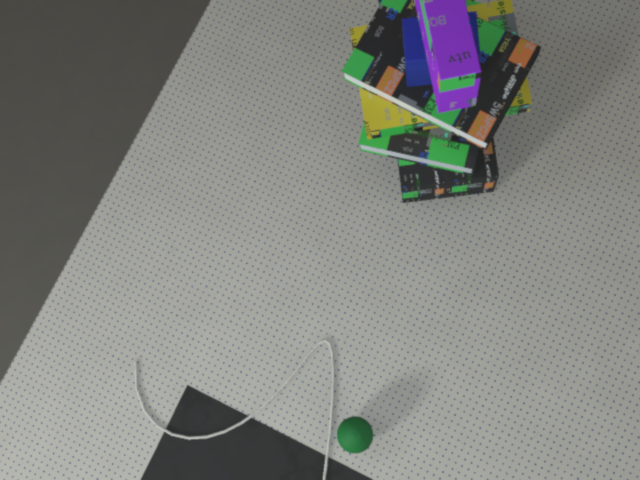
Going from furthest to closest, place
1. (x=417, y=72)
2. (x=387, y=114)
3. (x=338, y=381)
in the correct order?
1. (x=338, y=381)
2. (x=387, y=114)
3. (x=417, y=72)

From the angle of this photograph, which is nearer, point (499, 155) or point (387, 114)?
point (387, 114)

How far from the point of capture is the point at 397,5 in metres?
0.94

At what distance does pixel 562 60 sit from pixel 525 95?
6.81 inches

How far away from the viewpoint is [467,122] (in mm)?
904

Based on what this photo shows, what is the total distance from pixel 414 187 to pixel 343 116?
0.16 metres

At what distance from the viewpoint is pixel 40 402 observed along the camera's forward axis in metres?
1.07

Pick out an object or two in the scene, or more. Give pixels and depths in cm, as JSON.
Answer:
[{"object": "ball", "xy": [355, 434], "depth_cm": 97.0}]

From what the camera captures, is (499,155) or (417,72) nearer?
(417,72)

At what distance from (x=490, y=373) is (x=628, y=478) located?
192 mm

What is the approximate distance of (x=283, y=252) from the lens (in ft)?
3.49

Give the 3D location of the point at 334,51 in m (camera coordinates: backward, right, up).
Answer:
(-1.103, 0.019, 0.246)

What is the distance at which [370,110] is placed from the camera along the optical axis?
37.18 inches

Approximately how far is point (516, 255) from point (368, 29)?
0.33 m

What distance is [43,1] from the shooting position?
220.6 centimetres

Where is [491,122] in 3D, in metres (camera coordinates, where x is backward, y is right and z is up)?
(-0.901, 0.183, 0.125)

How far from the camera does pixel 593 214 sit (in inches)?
40.35

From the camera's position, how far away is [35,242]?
2.09 metres
